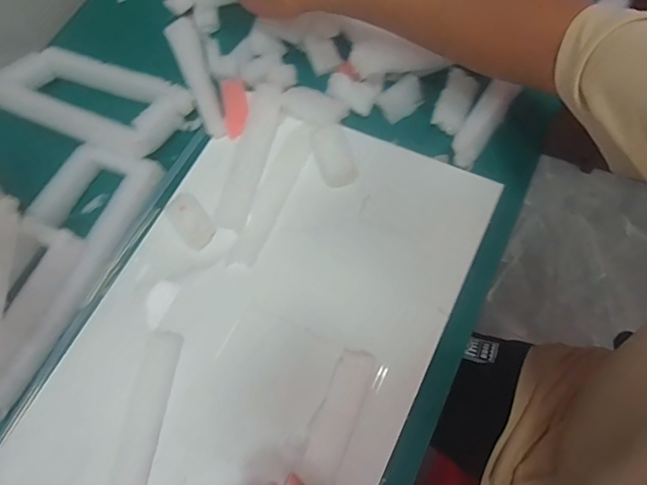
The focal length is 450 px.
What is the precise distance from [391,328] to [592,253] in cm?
102.1

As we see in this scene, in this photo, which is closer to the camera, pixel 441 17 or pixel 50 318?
pixel 441 17

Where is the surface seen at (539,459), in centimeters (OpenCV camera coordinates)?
(22.5, 22.7, 46.2)

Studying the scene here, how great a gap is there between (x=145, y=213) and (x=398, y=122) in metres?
0.277

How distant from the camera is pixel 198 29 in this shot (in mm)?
560

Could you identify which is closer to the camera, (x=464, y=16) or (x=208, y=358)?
(x=464, y=16)

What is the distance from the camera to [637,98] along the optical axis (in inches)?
11.17

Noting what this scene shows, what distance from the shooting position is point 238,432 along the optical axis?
388 mm

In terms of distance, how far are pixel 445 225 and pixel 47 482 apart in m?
0.410

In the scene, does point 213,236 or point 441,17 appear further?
point 213,236

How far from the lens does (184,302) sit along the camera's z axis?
16.85 inches

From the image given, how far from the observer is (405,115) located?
48.2cm

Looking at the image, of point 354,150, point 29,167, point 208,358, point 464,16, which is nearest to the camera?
point 464,16

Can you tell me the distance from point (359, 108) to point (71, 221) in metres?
0.327

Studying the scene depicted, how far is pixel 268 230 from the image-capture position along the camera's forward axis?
1.464ft

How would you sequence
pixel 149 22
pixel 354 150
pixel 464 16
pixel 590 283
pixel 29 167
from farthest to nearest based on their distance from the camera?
pixel 590 283, pixel 149 22, pixel 29 167, pixel 354 150, pixel 464 16

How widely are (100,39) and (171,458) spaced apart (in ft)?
1.645

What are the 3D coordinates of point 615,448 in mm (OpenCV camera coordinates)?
(228, 161, 342)

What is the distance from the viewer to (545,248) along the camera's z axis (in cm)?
118.0

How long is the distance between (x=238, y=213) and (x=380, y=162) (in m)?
0.150

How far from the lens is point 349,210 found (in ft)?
1.475

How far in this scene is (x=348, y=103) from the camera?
0.488 m

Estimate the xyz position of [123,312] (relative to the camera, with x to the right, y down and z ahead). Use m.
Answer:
(-0.181, 0.064, 0.422)
